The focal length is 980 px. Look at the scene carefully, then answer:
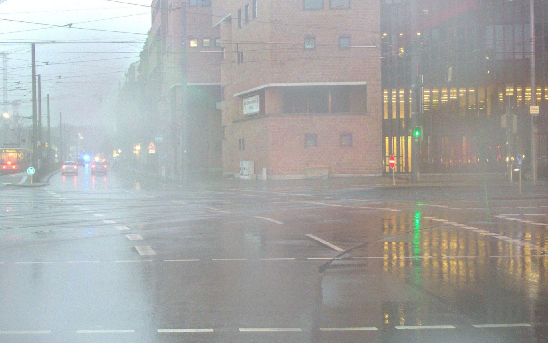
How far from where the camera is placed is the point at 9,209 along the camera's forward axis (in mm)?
57129

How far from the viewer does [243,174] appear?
7872 cm

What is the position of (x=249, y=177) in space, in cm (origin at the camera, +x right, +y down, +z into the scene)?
(-168, 69, 7386)

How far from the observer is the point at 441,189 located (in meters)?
40.7

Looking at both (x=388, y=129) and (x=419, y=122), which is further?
(x=388, y=129)

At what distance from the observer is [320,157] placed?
6698 cm

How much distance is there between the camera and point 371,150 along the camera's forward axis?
66753 millimetres

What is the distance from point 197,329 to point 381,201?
2386cm

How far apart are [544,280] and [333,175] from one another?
2486cm

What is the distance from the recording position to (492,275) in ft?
140

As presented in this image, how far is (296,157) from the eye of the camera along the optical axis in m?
67.1

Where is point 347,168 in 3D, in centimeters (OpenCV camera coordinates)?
(514, 5, 6688)

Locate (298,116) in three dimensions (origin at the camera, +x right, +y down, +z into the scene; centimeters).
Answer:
(179, -351, 6701)

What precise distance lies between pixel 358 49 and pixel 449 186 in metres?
26.3

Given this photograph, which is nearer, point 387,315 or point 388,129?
point 387,315

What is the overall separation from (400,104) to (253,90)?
12607 millimetres

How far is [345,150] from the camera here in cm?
6682

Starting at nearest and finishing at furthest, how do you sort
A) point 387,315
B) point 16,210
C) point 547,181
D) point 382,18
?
point 387,315 → point 547,181 → point 16,210 → point 382,18

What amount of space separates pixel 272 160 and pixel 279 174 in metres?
2.40

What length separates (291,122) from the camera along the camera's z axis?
67073 millimetres

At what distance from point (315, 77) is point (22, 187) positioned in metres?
21.3

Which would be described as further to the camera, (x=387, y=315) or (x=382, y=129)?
(x=382, y=129)

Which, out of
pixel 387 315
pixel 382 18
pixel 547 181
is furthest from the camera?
pixel 382 18
